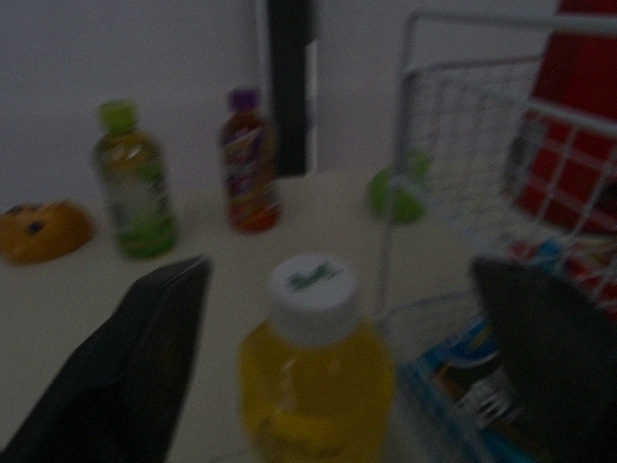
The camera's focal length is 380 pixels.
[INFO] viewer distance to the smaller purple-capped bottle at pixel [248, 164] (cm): 40.6
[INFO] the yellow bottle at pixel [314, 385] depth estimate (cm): 12.6
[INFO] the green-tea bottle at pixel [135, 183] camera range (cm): 36.4
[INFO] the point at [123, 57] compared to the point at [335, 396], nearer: point at [335, 396]
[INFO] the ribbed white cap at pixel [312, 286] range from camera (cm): 12.2
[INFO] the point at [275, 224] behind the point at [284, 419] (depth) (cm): 33.7
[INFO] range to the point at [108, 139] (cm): 35.4
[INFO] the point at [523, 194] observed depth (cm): 16.3
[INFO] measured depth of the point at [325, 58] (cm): 64.3
